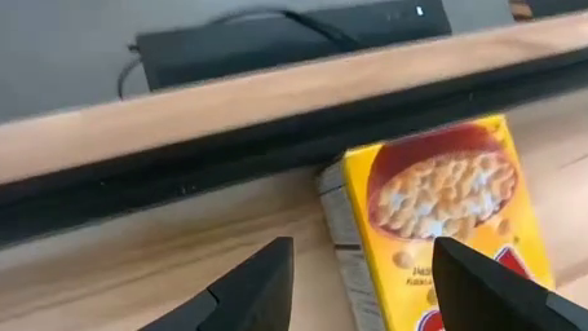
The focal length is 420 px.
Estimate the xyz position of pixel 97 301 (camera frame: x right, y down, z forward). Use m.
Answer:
(-0.073, 0.051, 0.160)

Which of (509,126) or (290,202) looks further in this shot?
(509,126)

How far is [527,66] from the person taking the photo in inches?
8.05

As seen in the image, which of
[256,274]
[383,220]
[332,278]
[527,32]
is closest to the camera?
[256,274]

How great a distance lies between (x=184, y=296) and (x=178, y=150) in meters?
0.057

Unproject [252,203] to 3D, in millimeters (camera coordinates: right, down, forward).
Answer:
(-17, 16, 178)

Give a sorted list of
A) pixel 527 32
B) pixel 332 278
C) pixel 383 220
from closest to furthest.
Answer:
1. pixel 383 220
2. pixel 332 278
3. pixel 527 32

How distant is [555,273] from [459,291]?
15.2 cm

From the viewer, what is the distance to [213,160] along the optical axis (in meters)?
0.170

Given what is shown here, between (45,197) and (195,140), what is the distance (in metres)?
0.053

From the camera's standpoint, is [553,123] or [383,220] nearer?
[383,220]

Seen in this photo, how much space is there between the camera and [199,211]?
6.83 inches

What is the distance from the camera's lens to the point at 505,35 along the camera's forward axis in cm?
20.8

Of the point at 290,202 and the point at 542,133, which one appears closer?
the point at 290,202

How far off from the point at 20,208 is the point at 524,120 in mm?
227

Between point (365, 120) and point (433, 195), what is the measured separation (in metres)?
0.048

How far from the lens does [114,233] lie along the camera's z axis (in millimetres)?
166

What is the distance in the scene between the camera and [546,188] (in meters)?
0.208

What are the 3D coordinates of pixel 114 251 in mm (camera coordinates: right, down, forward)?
(-68, 33, 165)

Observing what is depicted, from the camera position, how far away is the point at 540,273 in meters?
0.154

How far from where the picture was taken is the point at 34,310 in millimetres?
156

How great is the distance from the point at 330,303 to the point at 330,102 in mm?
85

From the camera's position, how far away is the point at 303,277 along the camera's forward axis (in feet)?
0.575
